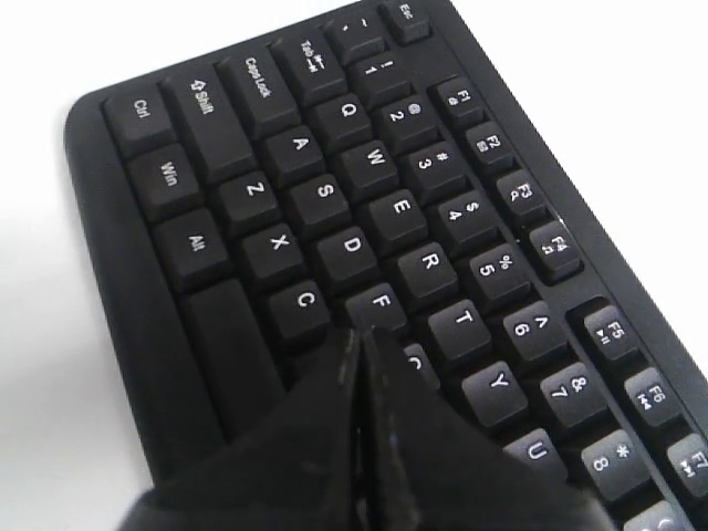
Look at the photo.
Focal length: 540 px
To get the keyboard at pixel (238, 105) straight ahead of the gripper, up or down in its camera view?
up
What is the depth gap between the gripper fingertips and the keyboard at pixel (238, 105), along the approach direction only, in meters? No need to be exact. Digits only.
0.08
Is the keyboard at pixel (238, 105) on the left or right of the gripper as seen in the photo?
left
